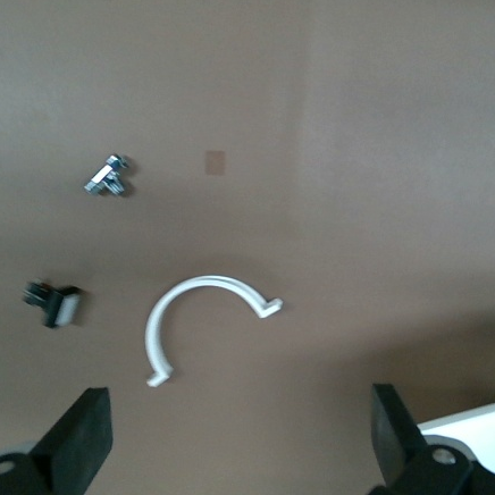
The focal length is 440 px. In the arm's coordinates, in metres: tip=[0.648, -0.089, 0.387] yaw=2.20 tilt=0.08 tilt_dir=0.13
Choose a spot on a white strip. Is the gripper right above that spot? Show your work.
White strip: pixel (263, 308)
Spot straight below the gripper: (275, 227)
Gap right in the image ≈ -0.016 m
Gap up in the image ≈ -0.098 m
Image right, in the arm's axes = (cos(yaw), sin(yaw)) = (cos(2.20), sin(2.20)) = (-0.589, 0.808)
Image up, in the arm's axes = (-sin(yaw), cos(yaw)) = (-0.808, -0.589)
Move = gap right × image right + gap up × image up = -0.016 × (-0.589, 0.808) + (-0.098) × (-0.808, -0.589) = (0.089, 0.045) m
Target = tip + move = (0.648, -0.089) + (0.089, 0.045) = (0.737, -0.044) m
Length of the move = √(0.089² + 0.045²) = 0.100 m
Lined up (within 0.02 m)? 0.100 ≥ 0.02, so no
